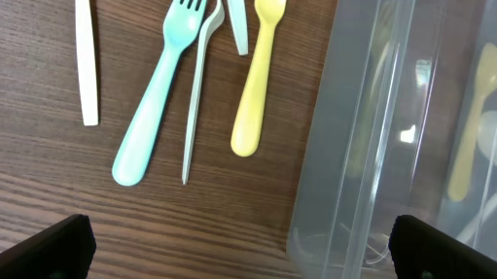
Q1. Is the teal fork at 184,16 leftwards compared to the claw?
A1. Yes.

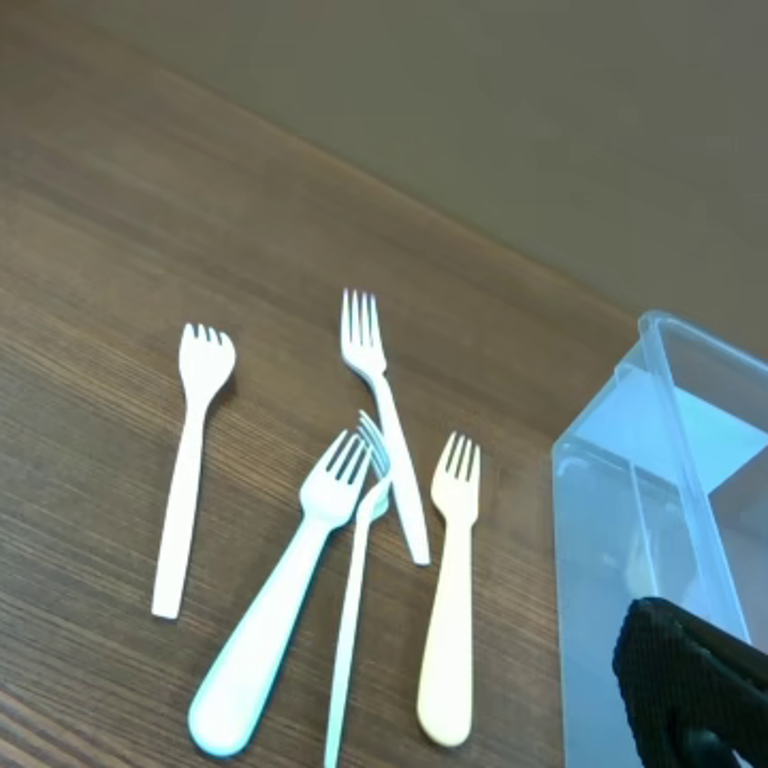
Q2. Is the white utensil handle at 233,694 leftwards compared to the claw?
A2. Yes.

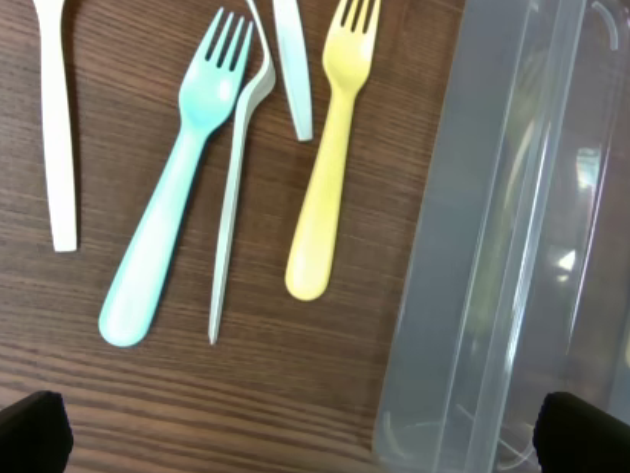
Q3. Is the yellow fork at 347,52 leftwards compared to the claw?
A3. No.

